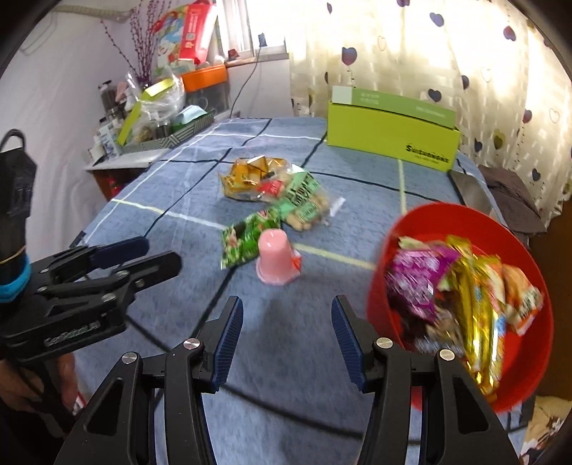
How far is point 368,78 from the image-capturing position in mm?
476

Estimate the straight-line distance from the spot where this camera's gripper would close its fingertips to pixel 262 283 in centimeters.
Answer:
8.2

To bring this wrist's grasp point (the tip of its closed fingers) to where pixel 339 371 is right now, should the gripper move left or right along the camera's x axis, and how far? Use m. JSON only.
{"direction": "right", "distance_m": 0.040}

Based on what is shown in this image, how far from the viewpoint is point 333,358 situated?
0.154 metres

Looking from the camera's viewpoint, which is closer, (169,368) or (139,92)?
(169,368)

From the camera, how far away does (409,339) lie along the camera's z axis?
0.417 feet

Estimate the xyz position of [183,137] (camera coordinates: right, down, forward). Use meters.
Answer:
(-0.310, -0.323, 0.561)

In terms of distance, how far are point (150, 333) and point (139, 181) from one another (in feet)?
1.200

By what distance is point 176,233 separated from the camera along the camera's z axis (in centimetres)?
26.6

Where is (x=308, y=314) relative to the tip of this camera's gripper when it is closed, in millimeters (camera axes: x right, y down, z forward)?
(19, 25, 54)

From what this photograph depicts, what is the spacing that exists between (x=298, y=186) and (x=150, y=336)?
223 mm

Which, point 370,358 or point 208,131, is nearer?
point 370,358

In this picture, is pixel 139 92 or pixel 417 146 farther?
pixel 139 92

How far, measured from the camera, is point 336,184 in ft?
1.013

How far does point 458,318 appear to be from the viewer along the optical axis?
0.423ft

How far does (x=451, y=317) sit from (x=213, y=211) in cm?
29.9

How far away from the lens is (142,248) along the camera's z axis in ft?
0.527

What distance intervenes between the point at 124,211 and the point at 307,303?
0.360 m

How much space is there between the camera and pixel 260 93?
2.347 feet

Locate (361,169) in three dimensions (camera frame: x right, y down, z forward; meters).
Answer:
(0.127, -0.125, 0.339)

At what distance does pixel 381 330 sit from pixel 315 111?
67.8cm

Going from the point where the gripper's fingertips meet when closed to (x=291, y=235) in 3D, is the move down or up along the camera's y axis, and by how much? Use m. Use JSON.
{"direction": "up", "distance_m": 0.046}

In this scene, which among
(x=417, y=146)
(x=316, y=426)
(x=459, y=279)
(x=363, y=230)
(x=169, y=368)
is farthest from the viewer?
(x=417, y=146)

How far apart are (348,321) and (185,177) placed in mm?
383

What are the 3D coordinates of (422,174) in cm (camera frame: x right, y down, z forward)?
(24.7, -12.4, 32.6)

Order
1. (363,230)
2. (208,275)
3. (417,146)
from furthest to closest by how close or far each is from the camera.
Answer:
(417,146), (363,230), (208,275)

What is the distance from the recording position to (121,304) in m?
0.085
